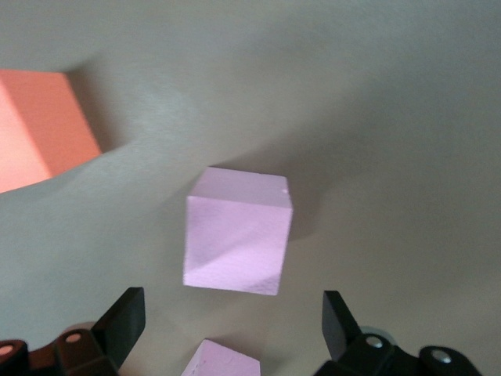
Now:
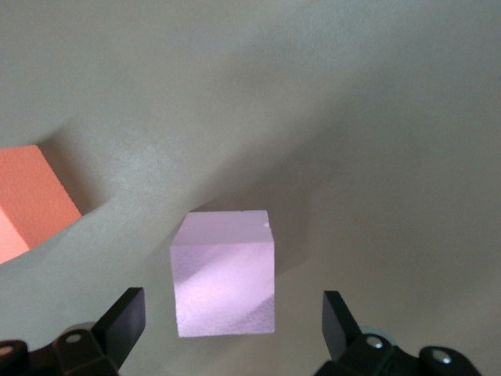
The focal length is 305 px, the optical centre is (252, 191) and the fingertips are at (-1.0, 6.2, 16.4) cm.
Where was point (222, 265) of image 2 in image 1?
[237, 223]
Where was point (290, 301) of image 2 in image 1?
[294, 269]
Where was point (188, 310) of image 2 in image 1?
[196, 261]
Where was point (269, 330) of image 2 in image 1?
[272, 293]
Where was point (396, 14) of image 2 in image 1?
out of view
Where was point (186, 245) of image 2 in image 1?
[204, 198]
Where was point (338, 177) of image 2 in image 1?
[363, 155]
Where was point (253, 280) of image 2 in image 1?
[264, 242]
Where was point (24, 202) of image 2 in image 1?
[47, 129]
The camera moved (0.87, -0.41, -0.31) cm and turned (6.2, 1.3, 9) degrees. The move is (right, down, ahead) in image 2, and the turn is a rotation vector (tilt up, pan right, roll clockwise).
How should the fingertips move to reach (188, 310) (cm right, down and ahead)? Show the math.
In image 1: (196, 261)
Lens distortion: small
With the camera's turn undone = (196, 261) rotated by (-6.2, -1.3, -9) degrees = (202, 306)
Shift in x = 202 - 188 = 14 px
Pixels from centre = 202 - 252 = -50 px
Depth = (focal length * move right - pixels from centre * move ahead) / shift = (305 * 0.87 - (-50) * (-0.31)) / 14 = (265.35 - 15.5) / 14 = 249.85 / 14 = 17.8 cm
Right of the camera = (x - centre x) * depth / focal length = (188 - 252) * 17.8 / 305 = -3.7 cm
Down from the camera = (y - centre y) * depth / focal length = (310 - 191) * 17.8 / 305 = 6.9 cm
Offset = (right, down, depth) - fingertips = (-3.7, 6.9, 17.8) - (-1.0, 6.2, 16.4) = (-2.7, 0.7, 1.4) cm
Between the fingers? maybe
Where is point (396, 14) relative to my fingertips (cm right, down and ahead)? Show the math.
In image 1: out of view, so can't triangulate
Depth ≈ 20.9 cm
Right of the camera ≈ 10.0 cm
Down from the camera ≈ -12.3 cm
Offset = (right, down, depth) - fingertips = (10.0, -12.3, 20.9) - (-1.0, 6.2, 16.4) = (11.0, -18.5, 4.5) cm
Between the fingers? no
